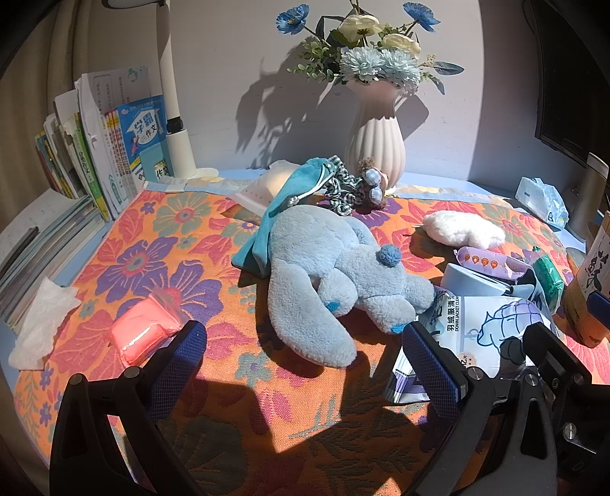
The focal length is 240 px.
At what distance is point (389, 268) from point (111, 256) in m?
0.32

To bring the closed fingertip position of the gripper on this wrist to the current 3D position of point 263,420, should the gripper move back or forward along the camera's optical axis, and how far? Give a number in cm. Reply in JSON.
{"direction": "back", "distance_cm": 2.0}

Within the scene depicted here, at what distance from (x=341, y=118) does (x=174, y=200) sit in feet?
1.07

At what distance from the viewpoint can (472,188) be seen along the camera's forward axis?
37.1cm

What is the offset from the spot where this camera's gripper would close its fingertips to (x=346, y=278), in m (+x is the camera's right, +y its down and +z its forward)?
(0.028, -0.020, 0.015)

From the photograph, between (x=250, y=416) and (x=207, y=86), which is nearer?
(x=250, y=416)

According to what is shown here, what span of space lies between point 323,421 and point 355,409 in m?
0.02

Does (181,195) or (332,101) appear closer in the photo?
(181,195)

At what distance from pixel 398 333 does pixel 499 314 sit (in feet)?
0.21

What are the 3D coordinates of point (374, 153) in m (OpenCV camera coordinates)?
(0.095, -0.135, 0.281)

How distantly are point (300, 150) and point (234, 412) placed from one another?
442 mm

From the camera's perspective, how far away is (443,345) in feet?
0.35

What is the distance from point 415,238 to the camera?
0.24m

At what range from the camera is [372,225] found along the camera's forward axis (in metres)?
0.26

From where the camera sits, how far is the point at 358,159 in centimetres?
29.6

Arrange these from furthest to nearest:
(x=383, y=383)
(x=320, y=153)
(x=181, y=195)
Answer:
(x=320, y=153), (x=181, y=195), (x=383, y=383)

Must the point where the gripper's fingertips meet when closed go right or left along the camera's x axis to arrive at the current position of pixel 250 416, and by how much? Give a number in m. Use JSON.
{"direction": "left", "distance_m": 0.031}

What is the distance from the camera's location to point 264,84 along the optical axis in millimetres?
353

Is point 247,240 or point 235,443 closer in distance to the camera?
point 235,443

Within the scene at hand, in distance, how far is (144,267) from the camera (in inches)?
8.65

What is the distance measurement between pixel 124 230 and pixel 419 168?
0.54 m

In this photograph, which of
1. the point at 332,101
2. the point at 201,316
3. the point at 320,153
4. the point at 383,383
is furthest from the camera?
the point at 320,153

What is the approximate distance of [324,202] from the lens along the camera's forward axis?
0.994ft

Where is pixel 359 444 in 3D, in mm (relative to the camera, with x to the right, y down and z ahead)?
(31, 105, 96)

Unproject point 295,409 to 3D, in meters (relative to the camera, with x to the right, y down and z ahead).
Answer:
(-0.004, 0.090, 0.116)

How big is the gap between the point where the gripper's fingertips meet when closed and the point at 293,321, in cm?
0.8

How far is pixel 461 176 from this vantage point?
404 mm
